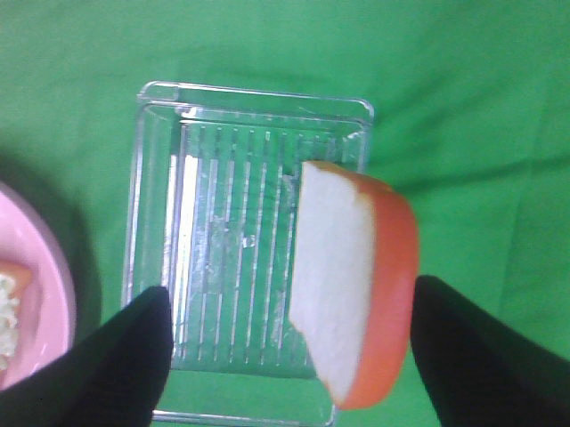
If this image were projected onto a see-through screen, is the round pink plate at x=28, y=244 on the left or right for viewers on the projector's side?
Left
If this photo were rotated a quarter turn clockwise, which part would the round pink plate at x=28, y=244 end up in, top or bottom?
Top
